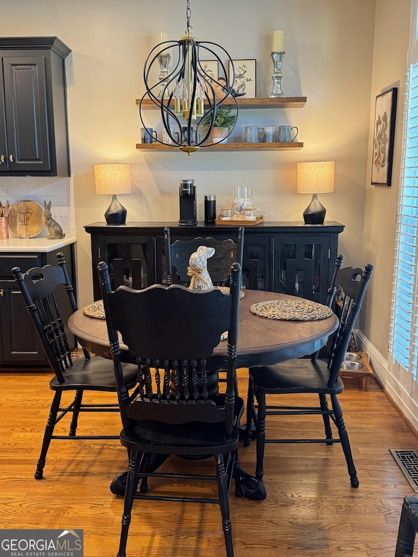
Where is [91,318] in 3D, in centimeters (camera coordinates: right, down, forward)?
(-55, 19, 232)

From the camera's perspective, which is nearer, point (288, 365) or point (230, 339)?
point (230, 339)

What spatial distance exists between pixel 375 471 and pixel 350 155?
255 cm

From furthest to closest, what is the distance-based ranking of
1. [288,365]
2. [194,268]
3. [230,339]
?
[288,365] > [194,268] > [230,339]

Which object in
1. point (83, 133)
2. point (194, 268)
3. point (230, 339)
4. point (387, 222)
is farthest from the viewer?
point (83, 133)

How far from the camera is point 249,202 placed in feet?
13.0

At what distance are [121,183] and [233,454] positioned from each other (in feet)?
7.89

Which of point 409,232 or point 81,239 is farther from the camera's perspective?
point 81,239

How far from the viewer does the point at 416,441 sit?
2.75m

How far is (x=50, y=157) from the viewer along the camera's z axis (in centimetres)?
380

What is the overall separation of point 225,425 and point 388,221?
7.23 ft

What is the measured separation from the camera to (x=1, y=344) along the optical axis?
3736 millimetres

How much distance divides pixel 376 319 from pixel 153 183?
210 cm

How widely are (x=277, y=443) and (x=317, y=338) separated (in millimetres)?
686

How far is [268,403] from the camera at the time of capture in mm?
3240

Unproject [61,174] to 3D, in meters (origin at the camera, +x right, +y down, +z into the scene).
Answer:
(-1.19, -0.84, 4.00)

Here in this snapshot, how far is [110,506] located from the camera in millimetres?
2205

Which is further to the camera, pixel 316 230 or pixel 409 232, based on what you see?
pixel 316 230

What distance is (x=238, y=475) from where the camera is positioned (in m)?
2.30

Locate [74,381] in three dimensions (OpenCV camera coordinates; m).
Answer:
(-0.65, 0.50, 2.39)

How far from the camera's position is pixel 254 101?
378cm

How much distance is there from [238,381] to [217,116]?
199cm

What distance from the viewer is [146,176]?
4.16 meters
